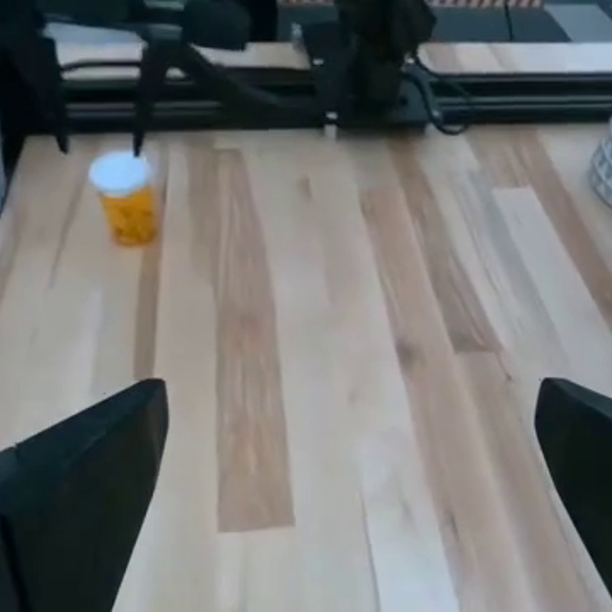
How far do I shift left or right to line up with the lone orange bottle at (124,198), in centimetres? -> 15.1 to the left
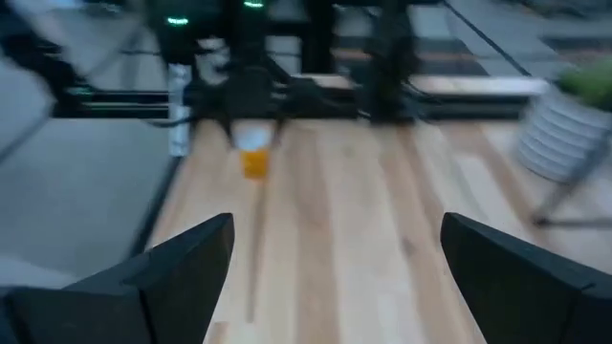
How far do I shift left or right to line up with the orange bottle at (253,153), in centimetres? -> 9.3 to the left
